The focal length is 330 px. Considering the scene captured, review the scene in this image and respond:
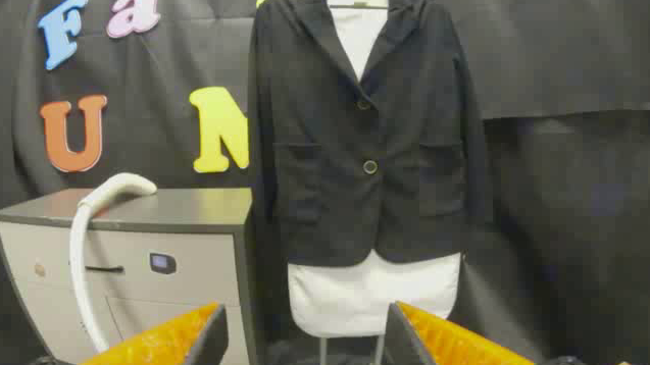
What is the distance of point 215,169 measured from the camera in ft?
3.285

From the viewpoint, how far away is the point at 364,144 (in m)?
0.564

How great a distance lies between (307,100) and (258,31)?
20.0cm

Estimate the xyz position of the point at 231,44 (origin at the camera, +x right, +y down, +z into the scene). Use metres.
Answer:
(-0.301, -0.515, 0.948)

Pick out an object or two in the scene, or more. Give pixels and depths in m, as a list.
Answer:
- beige cabinet (142,267): 0.454 m
- white mannequin (371,293): 0.557 m
- black jacket (366,134): 0.564 m
- white steamer hose (79,257): 0.383 m

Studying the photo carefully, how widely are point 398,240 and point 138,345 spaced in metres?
0.509

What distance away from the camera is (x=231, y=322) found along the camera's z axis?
492mm

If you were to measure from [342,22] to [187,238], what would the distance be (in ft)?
1.705

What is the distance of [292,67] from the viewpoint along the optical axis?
21.67 inches

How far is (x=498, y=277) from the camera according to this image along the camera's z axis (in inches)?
37.20

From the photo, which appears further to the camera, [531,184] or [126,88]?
[126,88]

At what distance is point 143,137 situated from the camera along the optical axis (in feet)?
3.067

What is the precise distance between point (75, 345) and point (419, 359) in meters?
0.737

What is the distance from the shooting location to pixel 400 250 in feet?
1.838

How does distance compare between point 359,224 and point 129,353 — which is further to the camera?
point 359,224

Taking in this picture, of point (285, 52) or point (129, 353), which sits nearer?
point (129, 353)

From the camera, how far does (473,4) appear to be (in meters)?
0.828

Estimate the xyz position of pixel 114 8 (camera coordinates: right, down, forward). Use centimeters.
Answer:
(-74.5, -71.8, 82.6)
